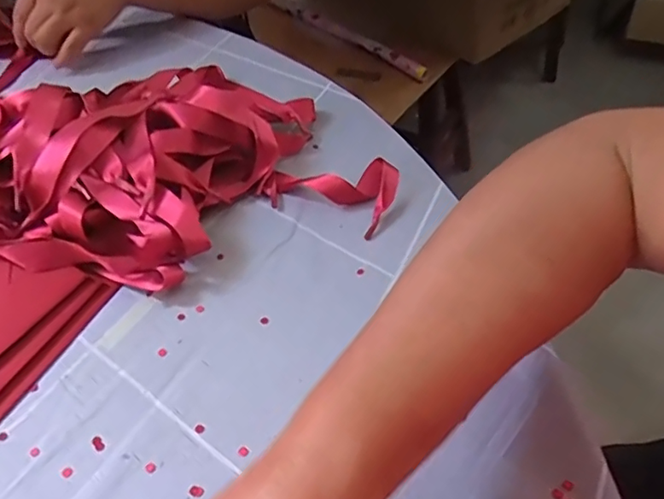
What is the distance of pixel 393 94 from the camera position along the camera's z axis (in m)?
1.29

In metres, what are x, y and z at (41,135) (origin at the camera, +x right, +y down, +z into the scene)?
(-0.214, -0.084, 0.406)

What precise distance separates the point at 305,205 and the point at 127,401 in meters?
0.20

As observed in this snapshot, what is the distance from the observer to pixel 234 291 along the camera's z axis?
389 millimetres

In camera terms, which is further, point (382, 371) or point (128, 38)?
point (128, 38)

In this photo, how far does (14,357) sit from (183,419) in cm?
12.4

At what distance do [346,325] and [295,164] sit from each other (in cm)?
19.1

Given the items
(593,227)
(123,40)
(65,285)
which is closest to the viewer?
(593,227)

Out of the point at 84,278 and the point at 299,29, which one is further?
the point at 299,29

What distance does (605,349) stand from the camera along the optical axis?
1.30m

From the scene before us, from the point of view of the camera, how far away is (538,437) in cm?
31.0

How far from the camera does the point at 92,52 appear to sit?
2.165ft

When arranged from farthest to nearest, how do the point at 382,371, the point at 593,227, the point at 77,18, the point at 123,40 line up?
the point at 123,40 > the point at 77,18 > the point at 593,227 > the point at 382,371

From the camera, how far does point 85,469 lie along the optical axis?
1.014 ft

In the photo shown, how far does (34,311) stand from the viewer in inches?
14.54

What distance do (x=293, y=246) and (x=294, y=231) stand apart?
0.02 meters

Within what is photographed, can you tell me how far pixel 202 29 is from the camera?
67.8 cm

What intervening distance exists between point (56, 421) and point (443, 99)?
4.886 ft

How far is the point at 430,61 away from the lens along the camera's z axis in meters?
1.58

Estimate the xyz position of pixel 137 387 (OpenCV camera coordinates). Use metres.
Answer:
(-0.120, 0.085, 0.341)

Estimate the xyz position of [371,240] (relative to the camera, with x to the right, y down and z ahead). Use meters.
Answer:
(0.030, -0.007, 0.418)

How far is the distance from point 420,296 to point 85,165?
12.00 inches

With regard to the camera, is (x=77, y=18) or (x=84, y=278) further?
(x=77, y=18)
